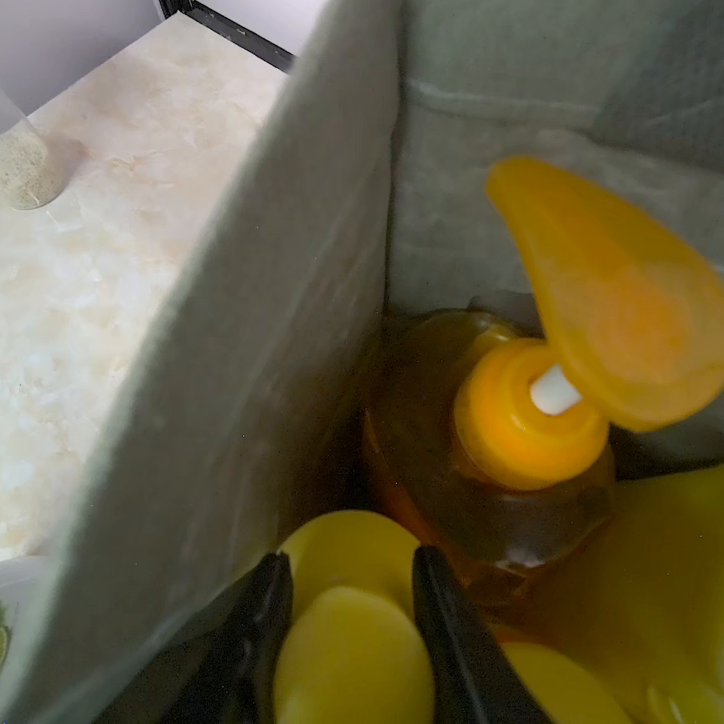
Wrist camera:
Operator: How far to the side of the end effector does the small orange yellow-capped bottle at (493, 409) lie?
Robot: Right 34 mm
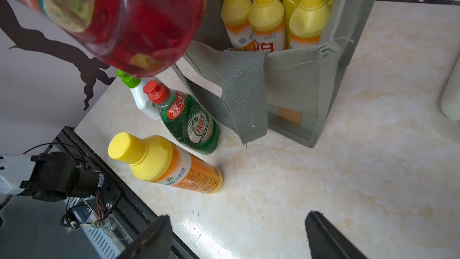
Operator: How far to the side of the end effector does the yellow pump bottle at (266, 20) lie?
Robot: Right 37 mm
